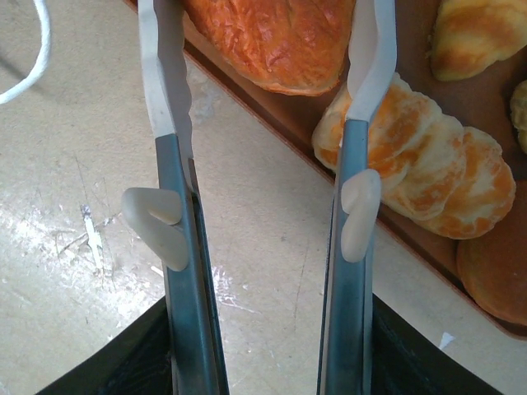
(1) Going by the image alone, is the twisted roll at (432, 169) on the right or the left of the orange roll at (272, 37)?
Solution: right
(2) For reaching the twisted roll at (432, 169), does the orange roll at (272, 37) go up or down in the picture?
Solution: down
